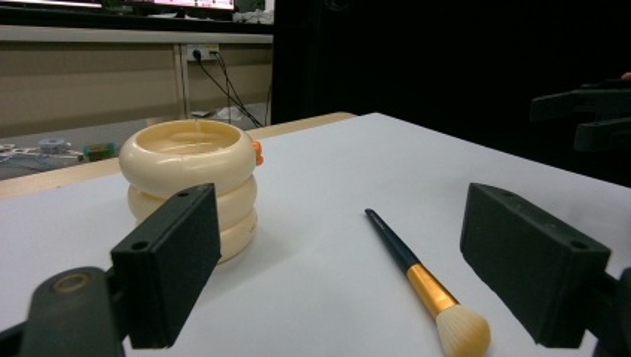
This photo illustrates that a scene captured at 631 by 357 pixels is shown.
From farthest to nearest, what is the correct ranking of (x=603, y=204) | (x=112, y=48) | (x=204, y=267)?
1. (x=112, y=48)
2. (x=603, y=204)
3. (x=204, y=267)

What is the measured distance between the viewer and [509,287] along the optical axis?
82mm

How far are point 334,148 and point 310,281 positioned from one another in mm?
309

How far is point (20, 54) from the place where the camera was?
1.21 meters

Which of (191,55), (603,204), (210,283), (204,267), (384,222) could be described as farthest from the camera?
(191,55)

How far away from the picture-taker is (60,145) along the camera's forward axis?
1.93 m

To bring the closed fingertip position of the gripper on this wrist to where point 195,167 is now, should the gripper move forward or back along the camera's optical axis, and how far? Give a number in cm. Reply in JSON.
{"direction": "forward", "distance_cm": 10.9}

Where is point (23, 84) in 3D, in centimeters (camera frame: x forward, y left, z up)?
(125.0, 113.9, 37.0)

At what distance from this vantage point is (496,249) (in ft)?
0.28

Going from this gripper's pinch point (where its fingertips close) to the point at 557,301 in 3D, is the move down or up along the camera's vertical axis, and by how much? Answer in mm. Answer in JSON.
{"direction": "down", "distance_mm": 18}

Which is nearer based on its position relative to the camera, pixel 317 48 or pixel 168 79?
pixel 317 48

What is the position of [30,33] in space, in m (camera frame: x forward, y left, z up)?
(1.170, 1.037, 0.530)

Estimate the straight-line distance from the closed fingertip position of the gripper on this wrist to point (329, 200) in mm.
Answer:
273

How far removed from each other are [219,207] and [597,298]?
0.22 m

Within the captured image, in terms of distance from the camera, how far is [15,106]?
1.26 metres

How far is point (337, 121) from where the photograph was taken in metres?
0.67

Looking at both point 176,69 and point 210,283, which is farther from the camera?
point 176,69

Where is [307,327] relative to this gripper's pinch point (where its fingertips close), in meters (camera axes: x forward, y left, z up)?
(0.111, 0.015, -0.096)

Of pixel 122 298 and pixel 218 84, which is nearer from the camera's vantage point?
pixel 122 298

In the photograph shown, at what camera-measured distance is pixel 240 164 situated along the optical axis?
9.63 inches

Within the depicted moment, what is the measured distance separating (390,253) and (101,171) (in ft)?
1.29

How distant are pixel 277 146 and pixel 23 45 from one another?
1.32 meters

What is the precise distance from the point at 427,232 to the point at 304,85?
1330 millimetres

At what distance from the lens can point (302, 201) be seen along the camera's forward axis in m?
0.38

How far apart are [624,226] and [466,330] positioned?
1.076 ft

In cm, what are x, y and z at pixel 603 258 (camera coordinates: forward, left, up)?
(6.4, -5.7, -1.6)

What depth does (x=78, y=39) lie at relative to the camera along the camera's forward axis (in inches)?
49.59
